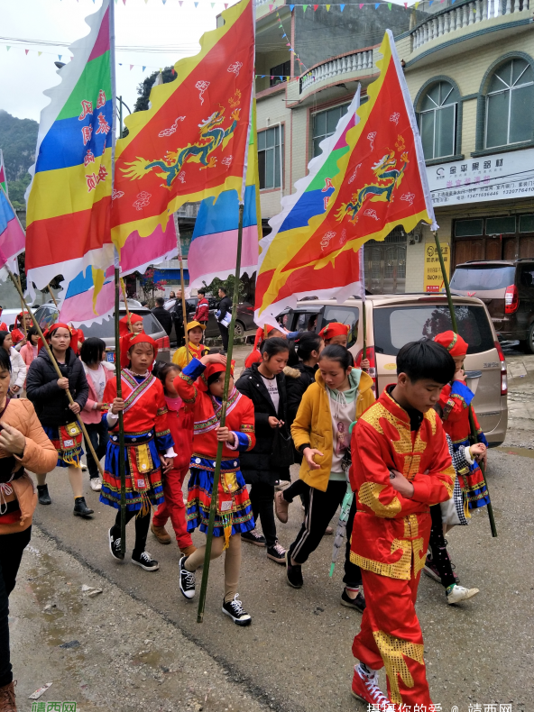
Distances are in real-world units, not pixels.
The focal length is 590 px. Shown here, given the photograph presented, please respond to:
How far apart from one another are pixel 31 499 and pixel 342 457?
1809 mm

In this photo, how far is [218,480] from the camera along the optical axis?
3460 mm

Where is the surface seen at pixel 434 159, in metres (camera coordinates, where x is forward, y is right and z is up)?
(18.60, 5.22, 6.12)

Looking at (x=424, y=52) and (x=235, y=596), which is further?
(x=424, y=52)

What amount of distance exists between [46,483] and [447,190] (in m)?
15.7

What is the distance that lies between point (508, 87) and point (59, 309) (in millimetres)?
16473

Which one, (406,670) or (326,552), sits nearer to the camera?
(406,670)

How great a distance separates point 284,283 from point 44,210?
66.9 inches

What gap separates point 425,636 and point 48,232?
3396 mm

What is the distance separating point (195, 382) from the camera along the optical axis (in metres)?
3.71

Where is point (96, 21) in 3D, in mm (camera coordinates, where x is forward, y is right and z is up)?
(3905, -1120, 2207)

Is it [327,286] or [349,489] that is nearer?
[349,489]

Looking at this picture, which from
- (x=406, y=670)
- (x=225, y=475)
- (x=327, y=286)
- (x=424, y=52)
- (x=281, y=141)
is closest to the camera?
(x=406, y=670)

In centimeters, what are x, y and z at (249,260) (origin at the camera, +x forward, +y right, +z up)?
(404, -12, 65)

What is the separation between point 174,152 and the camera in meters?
3.82

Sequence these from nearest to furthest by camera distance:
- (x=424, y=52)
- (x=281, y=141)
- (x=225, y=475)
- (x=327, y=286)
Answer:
1. (x=225, y=475)
2. (x=327, y=286)
3. (x=424, y=52)
4. (x=281, y=141)

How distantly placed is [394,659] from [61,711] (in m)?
1.63

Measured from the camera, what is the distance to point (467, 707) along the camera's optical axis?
9.06ft

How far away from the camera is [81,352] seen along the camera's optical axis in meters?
6.14

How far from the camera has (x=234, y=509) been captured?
11.6 feet

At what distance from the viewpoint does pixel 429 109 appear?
1885cm

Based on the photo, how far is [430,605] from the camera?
12.1 ft

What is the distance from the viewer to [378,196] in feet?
13.6
